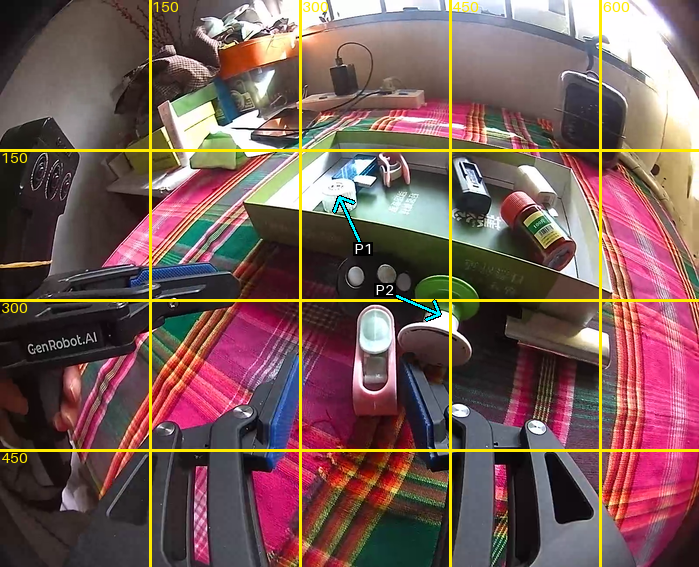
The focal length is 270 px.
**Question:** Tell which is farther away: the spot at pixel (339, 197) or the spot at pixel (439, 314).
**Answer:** the spot at pixel (339, 197)

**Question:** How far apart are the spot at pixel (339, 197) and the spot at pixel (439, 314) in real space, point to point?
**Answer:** 12.3 cm

